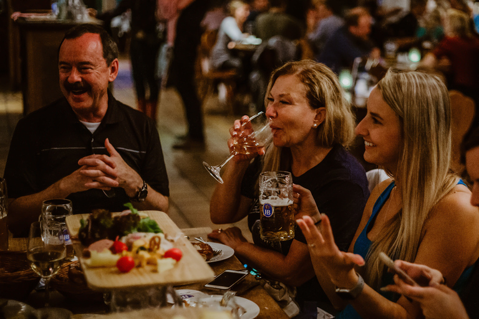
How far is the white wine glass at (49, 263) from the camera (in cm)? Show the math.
Endpoints: (46, 222), (46, 306)
Real size ≈ 22.8 cm
Size in pixels = 306 - 222 = 84 px
Focal length ≈ 510 px
Depth = focal length × real size / size in pixels = 510 × 22.8 / 84 = 138.4 cm
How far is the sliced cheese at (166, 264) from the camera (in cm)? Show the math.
Endpoints: (157, 262), (176, 262)
Real size ≈ 4.0 cm
Size in pixels = 176 - 157 = 19 px
Depth = focal length × real size / size in pixels = 510 × 4.0 / 19 = 107.4 cm
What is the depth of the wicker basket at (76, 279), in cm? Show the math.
Endpoints: (65, 263), (96, 302)
Real size ≈ 13.9 cm
Size in pixels = √((96 - 65)² + (302 - 263)²) = 50 px
Depth = focal length × real size / size in pixels = 510 × 13.9 / 50 = 141.8 cm
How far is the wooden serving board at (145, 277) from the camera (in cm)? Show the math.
Endpoints: (66, 218), (213, 277)
Real size ≈ 32.2 cm
Size in pixels = √((213 - 66)² + (277 - 218)²) = 158 px
Depth = focal length × real size / size in pixels = 510 × 32.2 / 158 = 103.9 cm
